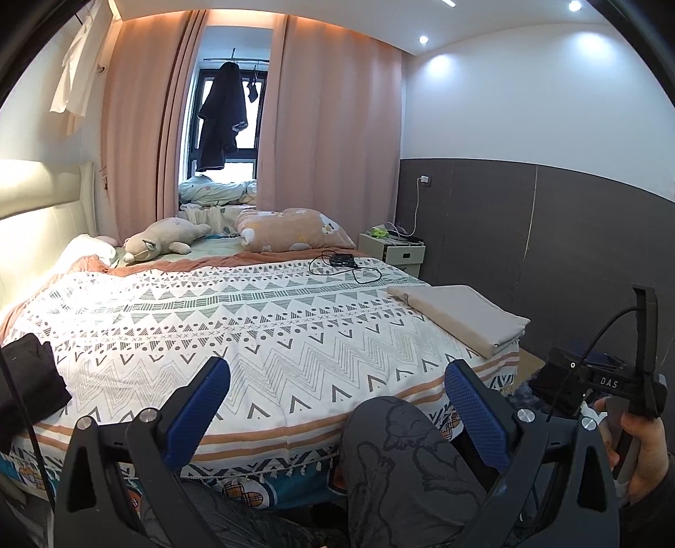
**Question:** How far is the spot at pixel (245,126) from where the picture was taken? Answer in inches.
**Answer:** The depth is 78.1 in.

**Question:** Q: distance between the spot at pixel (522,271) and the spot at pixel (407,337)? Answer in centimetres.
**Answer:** Just about 121.3 cm.

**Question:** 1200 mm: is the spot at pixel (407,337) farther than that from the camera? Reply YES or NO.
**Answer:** NO.

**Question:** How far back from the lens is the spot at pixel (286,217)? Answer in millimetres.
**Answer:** Its depth is about 1515 mm.

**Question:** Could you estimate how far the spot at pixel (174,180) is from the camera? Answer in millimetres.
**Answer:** Roughly 1500 mm from the viewpoint.

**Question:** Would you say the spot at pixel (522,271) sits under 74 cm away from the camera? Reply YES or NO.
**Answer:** NO.

